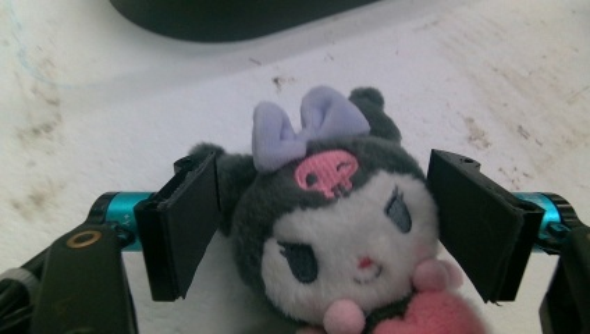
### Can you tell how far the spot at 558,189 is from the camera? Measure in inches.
6.2 in.

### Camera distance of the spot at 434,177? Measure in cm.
9.7 cm.

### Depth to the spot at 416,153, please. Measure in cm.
15.9 cm.

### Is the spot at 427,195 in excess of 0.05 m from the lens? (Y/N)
Y.

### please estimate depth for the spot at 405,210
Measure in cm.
8.6 cm.

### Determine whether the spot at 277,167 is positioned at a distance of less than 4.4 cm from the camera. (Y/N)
N.

